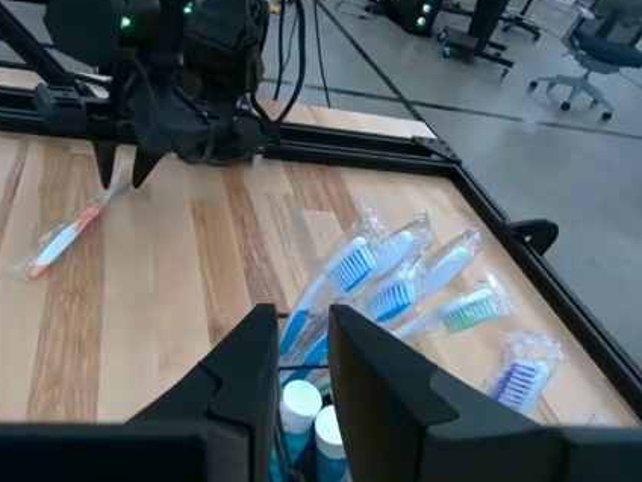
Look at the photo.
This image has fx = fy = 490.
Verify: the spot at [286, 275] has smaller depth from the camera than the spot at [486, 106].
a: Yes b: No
a: Yes
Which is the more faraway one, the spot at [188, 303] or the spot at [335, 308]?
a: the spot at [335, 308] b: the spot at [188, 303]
b: the spot at [188, 303]
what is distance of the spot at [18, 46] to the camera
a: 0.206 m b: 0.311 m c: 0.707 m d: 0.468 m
d: 0.468 m
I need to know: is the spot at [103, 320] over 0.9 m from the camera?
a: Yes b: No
b: No
